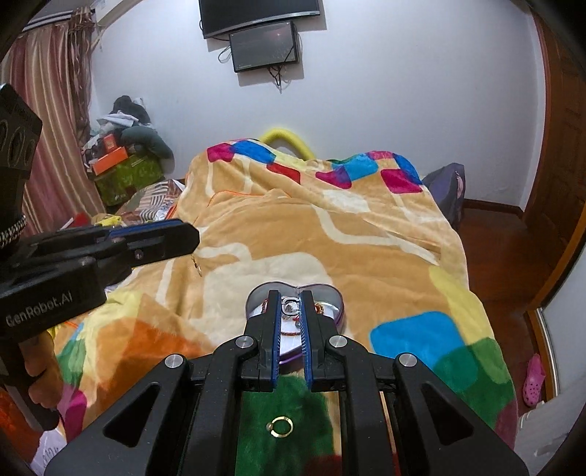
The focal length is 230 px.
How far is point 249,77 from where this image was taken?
113.0 centimetres

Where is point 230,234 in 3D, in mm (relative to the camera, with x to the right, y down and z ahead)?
(-88, -13, 357)

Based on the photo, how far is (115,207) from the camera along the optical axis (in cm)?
142.2

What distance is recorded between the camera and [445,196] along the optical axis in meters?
1.045

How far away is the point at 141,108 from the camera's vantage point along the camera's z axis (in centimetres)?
128.8

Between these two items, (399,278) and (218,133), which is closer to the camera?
(399,278)

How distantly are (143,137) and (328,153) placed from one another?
1.341m

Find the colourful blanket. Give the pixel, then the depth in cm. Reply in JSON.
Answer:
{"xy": [330, 234], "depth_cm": 32.6}

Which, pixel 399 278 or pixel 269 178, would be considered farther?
pixel 269 178

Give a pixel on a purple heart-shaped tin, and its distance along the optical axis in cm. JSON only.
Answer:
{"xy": [335, 298], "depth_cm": 21.9}

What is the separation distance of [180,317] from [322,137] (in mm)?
1356

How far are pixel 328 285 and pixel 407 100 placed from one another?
137.5cm

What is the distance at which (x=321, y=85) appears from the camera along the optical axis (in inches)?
43.08

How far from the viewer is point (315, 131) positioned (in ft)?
4.256

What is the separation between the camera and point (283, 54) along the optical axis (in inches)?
37.39

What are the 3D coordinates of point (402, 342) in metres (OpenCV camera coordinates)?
(0.117, 0.100, 0.188)

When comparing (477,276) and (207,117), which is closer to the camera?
(477,276)

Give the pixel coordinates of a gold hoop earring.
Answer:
(281, 427)

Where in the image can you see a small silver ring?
(291, 304)

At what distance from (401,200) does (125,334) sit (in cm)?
64.4

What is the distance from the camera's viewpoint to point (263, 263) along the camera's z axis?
312 mm
